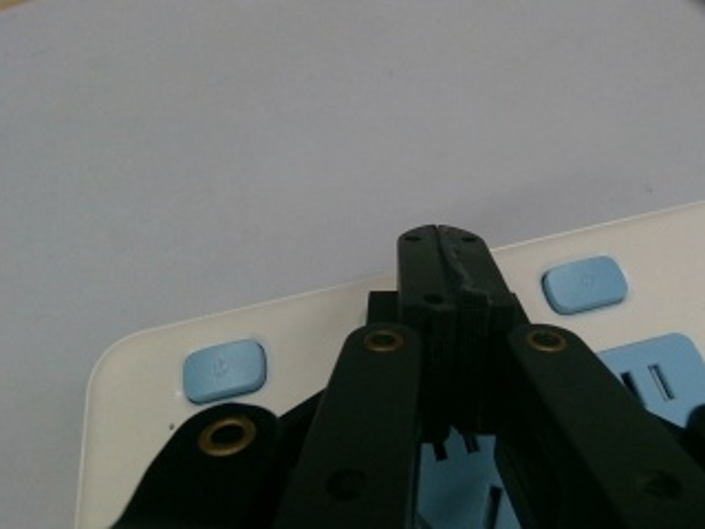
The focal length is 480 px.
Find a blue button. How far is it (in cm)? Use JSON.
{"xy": [225, 369], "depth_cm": 10.5}
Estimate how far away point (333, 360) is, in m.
0.106
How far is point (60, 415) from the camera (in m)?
0.135
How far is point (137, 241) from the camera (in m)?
0.161
